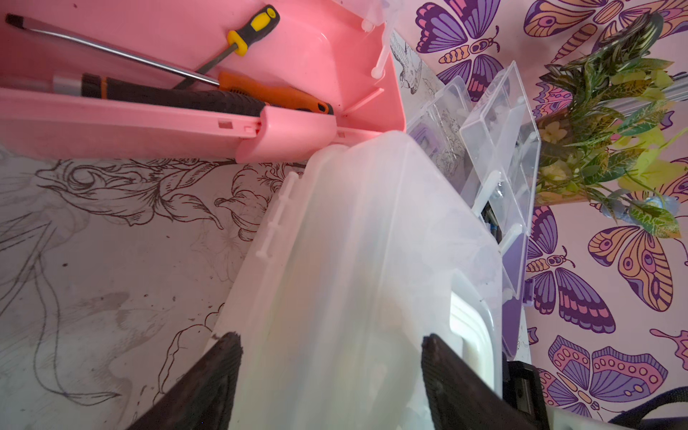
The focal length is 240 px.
Query: How far in front of the tool tip does the black-and-yellow handle @ (263,21) sit along the approach axis, ignoring sideways offset (millimeters)? Number only.
Result: 190
Query: Must the end effector translate rightward to align with the pink toolbox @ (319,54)? Yes or no?
Result: no
Query: I want to know how far the pink toolbox is from the camera. Report lengths in millimeters. Number only.
Result: 264
Query: Checking alignment with the black-and-yellow handle @ (263,21): does the arm go left or right?
Result: left
